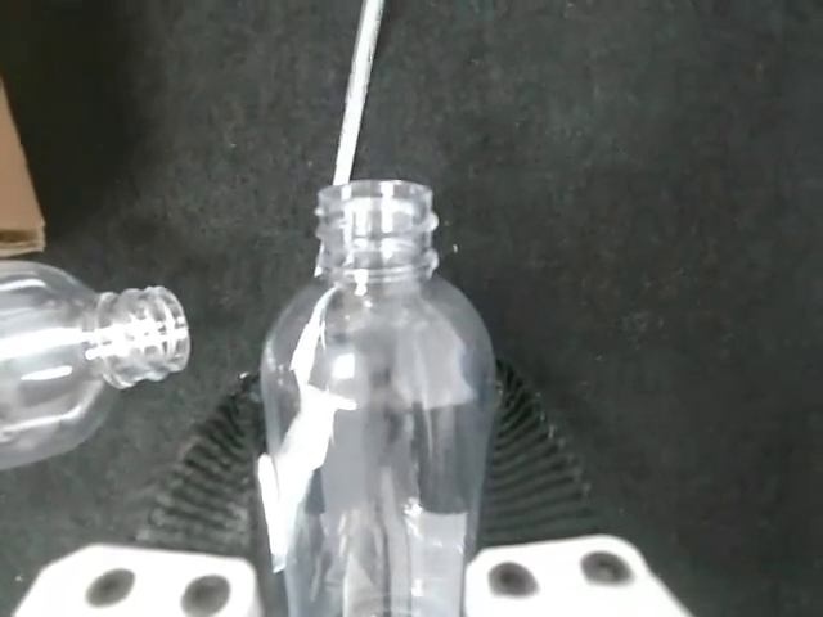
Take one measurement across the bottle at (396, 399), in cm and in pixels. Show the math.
Actual span ≈ 4.5 cm
Edges: (264, 399), (494, 399)
Apparent span = 494 − 264 = 230 px
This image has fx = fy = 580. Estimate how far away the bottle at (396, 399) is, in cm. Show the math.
Depth = focal length × actual span ÷ apparent span = 580 × 4.5 ÷ 230 = 11.3 cm
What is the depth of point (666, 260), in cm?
14.0
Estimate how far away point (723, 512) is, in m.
0.148
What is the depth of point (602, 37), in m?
0.135
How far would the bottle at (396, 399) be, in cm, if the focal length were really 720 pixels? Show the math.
Depth = focal length × actual span ÷ apparent span = 720 × 4.5 ÷ 230 = 14.1 cm
